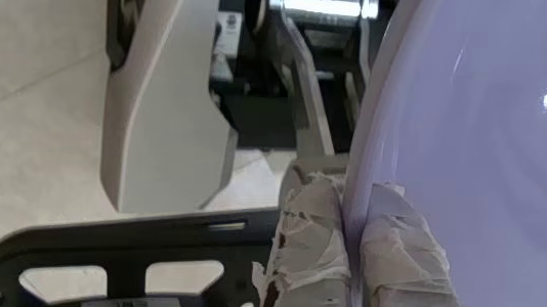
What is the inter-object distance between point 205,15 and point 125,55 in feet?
0.41

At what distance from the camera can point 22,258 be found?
27.5 centimetres

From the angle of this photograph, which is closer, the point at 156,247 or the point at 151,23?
the point at 156,247

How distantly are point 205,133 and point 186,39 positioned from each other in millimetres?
144

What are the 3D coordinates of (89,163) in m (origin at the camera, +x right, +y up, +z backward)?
(-0.329, -0.020, -1.217)

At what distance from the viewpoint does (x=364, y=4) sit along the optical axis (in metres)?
0.99

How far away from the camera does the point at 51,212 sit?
48.87 inches

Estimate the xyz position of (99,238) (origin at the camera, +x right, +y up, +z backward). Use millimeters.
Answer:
(-73, -36, -280)

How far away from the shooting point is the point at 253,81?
44.48 inches

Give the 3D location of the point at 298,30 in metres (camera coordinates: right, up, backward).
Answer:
(0.036, 0.165, -0.933)

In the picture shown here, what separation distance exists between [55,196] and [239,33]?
510 mm

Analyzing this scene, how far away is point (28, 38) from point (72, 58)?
0.237 feet

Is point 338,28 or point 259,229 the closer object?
point 259,229

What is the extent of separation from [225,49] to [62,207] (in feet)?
1.64

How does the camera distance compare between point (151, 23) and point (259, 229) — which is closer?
point (259, 229)

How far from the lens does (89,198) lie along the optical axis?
1252mm

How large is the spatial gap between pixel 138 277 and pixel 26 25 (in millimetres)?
884

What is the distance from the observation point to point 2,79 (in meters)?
1.11

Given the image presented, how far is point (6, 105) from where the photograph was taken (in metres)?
1.13

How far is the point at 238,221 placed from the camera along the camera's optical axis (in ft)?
0.99

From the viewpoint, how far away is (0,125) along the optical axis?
114.3 centimetres
